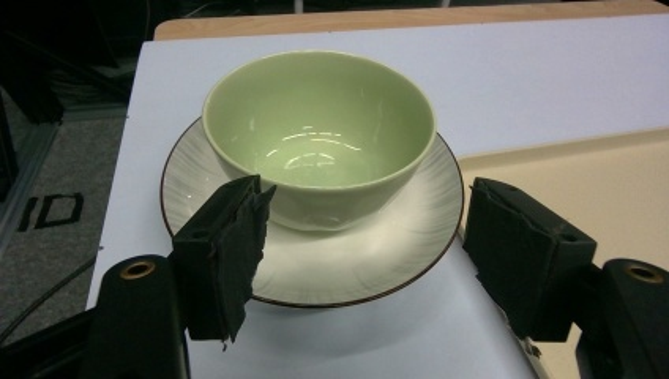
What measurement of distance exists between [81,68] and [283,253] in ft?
4.13

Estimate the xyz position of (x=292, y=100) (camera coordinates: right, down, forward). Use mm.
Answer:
(-29, -61, 232)

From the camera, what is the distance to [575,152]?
0.892ft

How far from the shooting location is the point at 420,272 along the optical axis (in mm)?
169

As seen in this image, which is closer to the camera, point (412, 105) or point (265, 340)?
point (265, 340)

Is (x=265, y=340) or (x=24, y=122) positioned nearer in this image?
(x=265, y=340)

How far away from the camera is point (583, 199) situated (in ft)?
0.80

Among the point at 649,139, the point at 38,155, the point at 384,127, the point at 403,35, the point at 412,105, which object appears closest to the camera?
the point at 412,105

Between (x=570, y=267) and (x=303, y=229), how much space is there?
0.14 m

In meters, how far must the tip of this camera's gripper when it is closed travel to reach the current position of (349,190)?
0.04

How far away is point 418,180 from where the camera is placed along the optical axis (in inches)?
9.24

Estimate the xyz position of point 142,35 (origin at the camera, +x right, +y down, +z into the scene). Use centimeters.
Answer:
(-74.1, -59.5, 131.1)

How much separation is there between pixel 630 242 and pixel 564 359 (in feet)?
0.33

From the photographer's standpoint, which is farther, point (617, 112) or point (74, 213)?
point (74, 213)

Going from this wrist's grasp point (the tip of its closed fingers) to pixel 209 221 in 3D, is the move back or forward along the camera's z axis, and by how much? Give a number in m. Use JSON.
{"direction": "back", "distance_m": 0.037}

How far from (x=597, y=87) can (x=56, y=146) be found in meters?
1.40

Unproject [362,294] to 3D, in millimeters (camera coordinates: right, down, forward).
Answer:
(13, 51, 167)

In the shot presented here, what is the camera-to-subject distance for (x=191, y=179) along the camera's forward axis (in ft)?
0.71

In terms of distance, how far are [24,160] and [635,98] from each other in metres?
1.45

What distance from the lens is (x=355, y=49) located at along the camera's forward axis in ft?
1.21

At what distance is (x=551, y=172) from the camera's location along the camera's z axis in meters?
0.26

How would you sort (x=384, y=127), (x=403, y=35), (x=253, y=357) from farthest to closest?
1. (x=403, y=35)
2. (x=384, y=127)
3. (x=253, y=357)

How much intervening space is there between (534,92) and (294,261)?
0.962 ft

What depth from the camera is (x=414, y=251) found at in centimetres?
19.5

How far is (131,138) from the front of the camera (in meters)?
0.27

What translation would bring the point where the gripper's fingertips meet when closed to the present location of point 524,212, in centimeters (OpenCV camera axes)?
(3.4, 0.3, -3.3)

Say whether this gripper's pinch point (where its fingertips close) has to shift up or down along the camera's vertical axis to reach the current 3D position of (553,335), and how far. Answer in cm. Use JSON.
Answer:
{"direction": "down", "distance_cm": 3.0}
